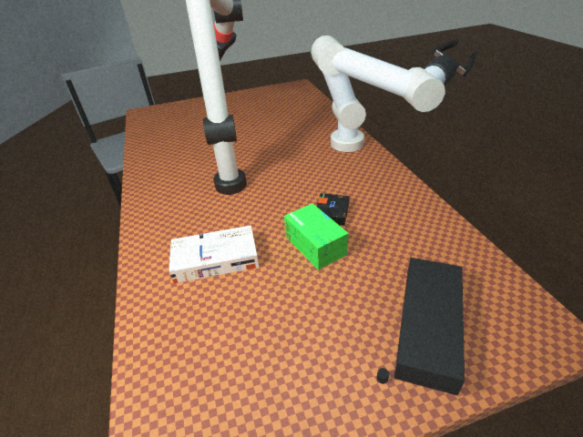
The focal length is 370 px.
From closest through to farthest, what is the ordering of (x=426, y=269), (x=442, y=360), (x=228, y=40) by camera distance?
(x=442, y=360) < (x=426, y=269) < (x=228, y=40)

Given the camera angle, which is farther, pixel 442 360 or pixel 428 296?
pixel 428 296

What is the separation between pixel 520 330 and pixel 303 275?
39.2cm

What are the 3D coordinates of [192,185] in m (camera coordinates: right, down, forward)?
(-0.277, -0.093, 1.045)

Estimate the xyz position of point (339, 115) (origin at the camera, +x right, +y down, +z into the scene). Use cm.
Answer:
(13.7, -29.6, 106.7)

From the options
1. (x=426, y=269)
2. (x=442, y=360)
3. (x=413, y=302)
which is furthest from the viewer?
(x=426, y=269)

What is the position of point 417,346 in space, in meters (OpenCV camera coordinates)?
(0.193, 0.196, 0.572)

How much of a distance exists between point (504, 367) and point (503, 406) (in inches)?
2.34

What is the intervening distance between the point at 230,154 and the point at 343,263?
40.5 centimetres

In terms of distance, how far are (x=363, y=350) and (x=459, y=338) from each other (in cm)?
15.0

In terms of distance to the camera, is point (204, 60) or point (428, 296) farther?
point (204, 60)

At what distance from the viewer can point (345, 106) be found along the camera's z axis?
1.050 m

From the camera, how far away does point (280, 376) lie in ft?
1.951

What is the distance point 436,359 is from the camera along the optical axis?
0.554 m

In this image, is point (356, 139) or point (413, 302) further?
point (356, 139)

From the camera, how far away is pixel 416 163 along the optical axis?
2663 millimetres

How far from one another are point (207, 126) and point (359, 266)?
0.481 m

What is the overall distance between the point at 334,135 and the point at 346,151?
0.068 m

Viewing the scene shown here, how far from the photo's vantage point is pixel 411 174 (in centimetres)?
102.4

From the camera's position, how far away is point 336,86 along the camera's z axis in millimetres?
1025

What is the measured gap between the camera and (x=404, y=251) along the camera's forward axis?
795mm

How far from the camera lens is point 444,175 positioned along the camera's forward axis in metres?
2.526

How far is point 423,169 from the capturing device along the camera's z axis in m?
2.594
